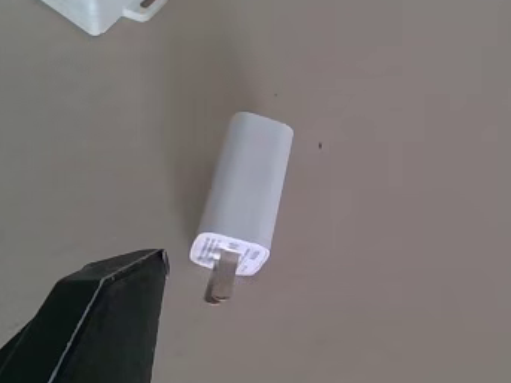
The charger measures 24 millimetres across.
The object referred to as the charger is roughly 68 millimetres long.
